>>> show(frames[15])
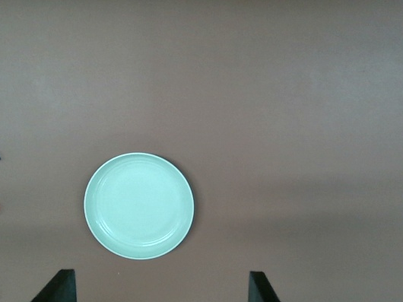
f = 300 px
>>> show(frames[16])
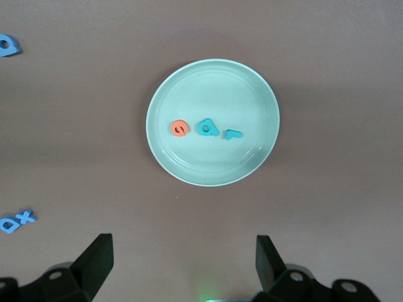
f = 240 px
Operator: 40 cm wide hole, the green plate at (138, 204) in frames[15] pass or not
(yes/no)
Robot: yes
